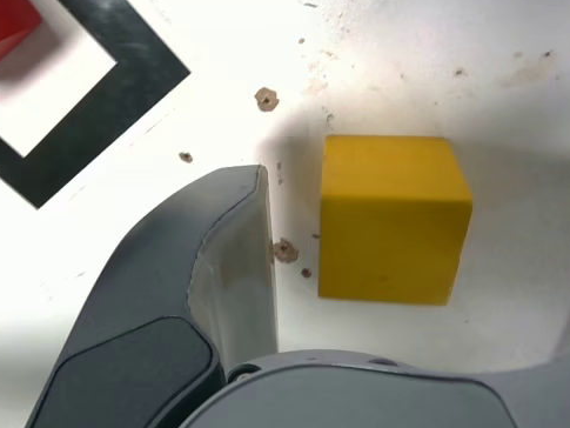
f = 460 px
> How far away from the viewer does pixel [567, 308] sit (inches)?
7.5
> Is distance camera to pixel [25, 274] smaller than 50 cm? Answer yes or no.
yes
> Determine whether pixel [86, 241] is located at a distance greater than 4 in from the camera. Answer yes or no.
yes
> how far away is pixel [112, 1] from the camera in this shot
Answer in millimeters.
140
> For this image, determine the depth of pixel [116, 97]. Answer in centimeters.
15.8
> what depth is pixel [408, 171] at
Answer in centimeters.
13.1
